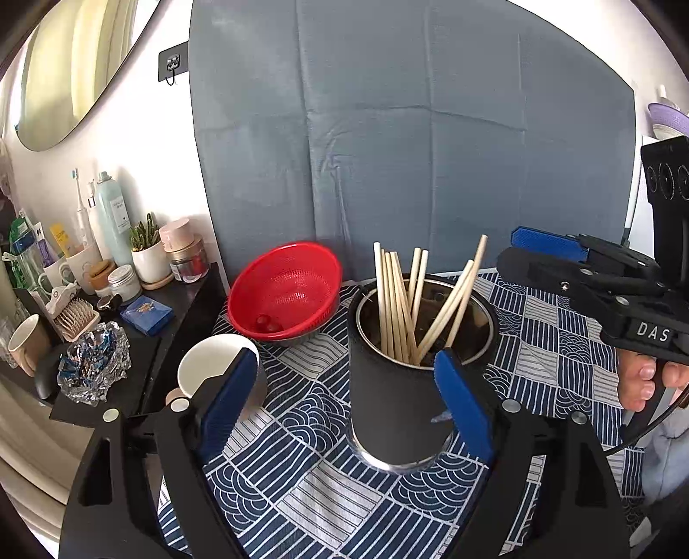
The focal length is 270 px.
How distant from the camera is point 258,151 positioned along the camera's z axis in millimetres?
363

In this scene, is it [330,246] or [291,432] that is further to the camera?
[330,246]

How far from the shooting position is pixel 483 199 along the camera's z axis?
1.420 ft

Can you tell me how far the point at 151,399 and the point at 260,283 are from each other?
0.262 meters

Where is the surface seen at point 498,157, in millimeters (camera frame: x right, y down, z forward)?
(279, -223, 390)

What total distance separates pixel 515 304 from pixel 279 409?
0.431m

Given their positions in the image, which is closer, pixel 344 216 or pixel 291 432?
pixel 291 432

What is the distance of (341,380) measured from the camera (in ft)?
1.036

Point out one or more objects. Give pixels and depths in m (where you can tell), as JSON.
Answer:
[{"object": "black cylindrical holder", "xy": [395, 406], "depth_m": 0.154}, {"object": "white mug", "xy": [215, 374]}, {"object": "red colander", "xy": [287, 293], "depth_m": 0.443}, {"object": "blue patterned tablecloth", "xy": [328, 510]}, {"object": "black side shelf", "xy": [142, 341], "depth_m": 0.272}, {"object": "grey-blue cloth", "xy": [410, 151], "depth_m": 0.381}]

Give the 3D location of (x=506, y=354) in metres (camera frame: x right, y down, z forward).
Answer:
(0.237, 0.109, 0.329)

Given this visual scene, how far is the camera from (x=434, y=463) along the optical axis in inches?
8.37

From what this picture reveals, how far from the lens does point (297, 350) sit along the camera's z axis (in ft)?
1.183

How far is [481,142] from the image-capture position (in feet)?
1.233

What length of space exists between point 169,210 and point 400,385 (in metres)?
0.464

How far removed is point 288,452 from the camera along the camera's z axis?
0.755 ft

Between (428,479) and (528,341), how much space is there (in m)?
0.271

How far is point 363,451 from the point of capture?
0.224 m

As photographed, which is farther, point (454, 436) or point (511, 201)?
point (511, 201)
